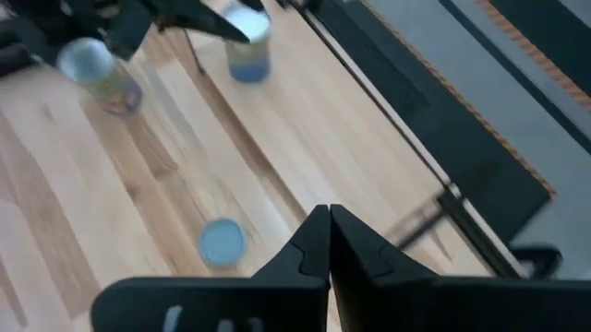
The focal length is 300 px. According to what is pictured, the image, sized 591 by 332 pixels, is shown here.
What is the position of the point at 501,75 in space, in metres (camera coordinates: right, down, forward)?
(1.172, -0.547, 1.710)

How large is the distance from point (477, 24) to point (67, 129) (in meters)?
2.154

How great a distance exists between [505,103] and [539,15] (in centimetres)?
76.6

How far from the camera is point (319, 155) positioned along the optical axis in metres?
0.449

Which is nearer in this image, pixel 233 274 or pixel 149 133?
pixel 233 274

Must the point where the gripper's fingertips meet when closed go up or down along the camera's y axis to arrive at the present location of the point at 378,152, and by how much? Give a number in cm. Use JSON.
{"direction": "up", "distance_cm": 4.4}

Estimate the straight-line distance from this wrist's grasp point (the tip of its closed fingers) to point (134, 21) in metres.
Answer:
0.210

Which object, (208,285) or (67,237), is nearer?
(208,285)

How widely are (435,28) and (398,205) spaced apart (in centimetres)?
173.5

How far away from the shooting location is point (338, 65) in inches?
19.62

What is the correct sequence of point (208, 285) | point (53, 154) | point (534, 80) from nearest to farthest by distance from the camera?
point (208, 285) < point (53, 154) < point (534, 80)

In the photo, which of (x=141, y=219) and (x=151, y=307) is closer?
(x=151, y=307)

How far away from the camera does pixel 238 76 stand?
464 millimetres

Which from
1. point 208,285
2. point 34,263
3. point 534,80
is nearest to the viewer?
point 208,285

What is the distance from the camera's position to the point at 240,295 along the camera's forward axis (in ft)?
0.108

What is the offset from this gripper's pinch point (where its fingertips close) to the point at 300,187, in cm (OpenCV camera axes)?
(-0.9, 0.8, 32.3)

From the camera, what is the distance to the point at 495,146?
152.2 cm

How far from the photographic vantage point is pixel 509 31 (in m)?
1.820

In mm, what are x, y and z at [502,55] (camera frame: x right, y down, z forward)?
(1210, -678, 1756)

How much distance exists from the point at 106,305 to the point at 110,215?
1.593ft

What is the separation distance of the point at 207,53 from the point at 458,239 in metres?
0.508

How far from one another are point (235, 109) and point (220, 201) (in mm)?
145

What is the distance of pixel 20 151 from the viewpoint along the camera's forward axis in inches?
17.91

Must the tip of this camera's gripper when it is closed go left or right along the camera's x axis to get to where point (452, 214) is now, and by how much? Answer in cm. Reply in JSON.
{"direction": "right", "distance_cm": 23.9}

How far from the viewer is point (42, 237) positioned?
0.421m

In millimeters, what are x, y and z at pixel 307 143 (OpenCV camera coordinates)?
(13, -39, 453)

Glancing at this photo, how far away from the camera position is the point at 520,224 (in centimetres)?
142.1
